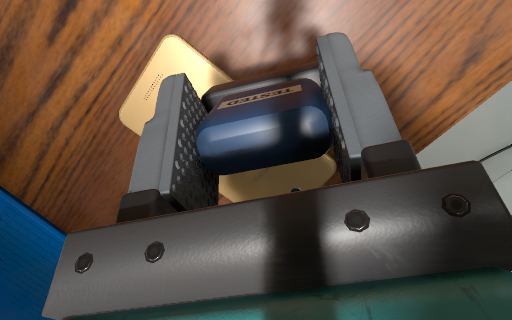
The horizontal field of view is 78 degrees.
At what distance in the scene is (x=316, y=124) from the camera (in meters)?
0.101

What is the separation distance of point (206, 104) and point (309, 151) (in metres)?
0.061

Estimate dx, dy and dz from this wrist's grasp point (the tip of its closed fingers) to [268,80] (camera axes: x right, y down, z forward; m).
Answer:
(0.003, -0.007, 0.010)

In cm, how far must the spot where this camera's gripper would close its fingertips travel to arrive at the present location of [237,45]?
9.4

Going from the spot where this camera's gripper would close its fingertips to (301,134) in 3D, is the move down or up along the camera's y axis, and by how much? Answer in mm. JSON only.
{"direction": "down", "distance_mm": 19}

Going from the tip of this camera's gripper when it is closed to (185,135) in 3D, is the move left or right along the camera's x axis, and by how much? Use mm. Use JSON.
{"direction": "left", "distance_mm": 25}

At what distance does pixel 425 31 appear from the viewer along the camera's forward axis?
195 mm

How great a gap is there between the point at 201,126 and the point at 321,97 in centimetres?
4.3

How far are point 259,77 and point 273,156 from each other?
0.179 feet

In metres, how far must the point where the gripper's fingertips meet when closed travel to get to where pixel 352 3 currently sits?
0.109

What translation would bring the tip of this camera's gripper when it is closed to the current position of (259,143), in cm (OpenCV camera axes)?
(-0.1, 2.2, -2.3)

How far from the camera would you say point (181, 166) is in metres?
0.099

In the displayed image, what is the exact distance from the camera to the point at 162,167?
9.3cm

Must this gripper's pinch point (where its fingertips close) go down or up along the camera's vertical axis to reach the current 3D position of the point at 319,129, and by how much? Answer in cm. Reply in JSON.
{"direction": "down", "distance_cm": 1.7}

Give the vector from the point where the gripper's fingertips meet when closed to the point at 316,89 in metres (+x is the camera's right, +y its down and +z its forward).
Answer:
(0.021, 0.001, -0.009)

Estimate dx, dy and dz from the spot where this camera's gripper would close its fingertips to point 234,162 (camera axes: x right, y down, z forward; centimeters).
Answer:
(-0.9, 2.8, -2.0)

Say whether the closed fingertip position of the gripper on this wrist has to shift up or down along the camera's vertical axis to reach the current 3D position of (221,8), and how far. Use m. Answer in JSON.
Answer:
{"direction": "up", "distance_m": 0.068}

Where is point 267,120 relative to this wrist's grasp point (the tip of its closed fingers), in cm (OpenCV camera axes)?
(0.2, 1.4, -2.6)

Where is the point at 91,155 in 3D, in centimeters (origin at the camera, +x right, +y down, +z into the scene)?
(-13.0, -0.4, 25.2)

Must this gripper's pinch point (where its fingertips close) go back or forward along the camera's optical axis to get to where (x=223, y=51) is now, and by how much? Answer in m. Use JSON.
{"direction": "forward", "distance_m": 0.082}
